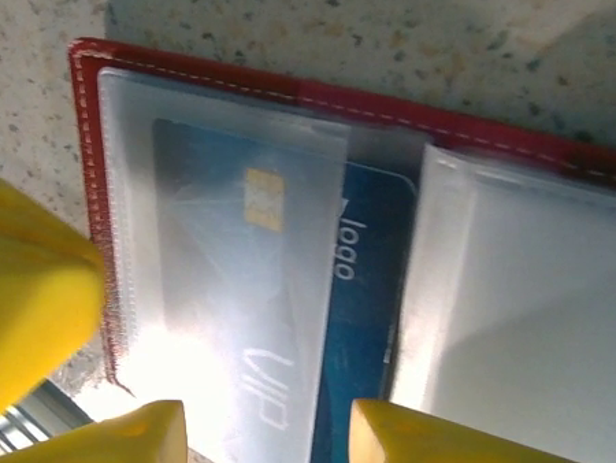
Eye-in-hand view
Q: the blue card @ (367, 291) or the dark red card holder @ (218, 78) closer to fingers
A: blue card
